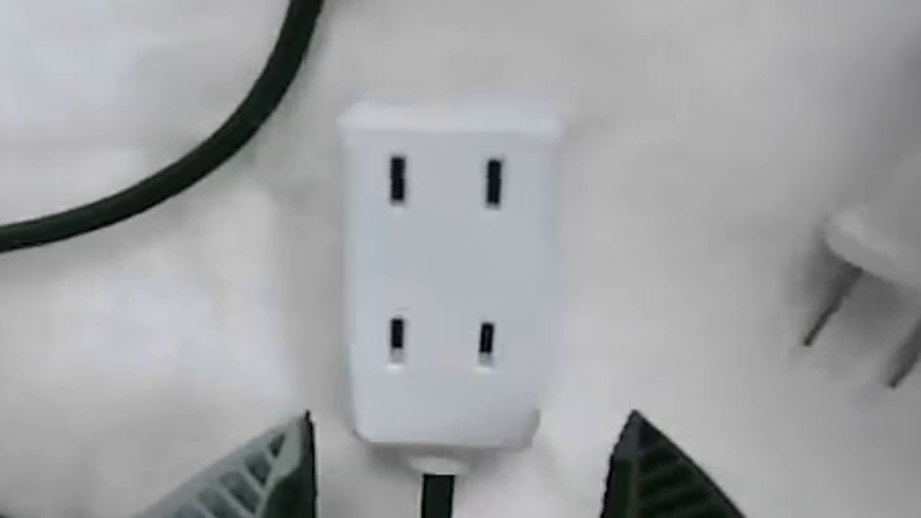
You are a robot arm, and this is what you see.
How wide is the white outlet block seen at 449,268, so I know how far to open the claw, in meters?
~0.028 meters.

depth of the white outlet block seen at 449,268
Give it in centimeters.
~12.1 centimeters.

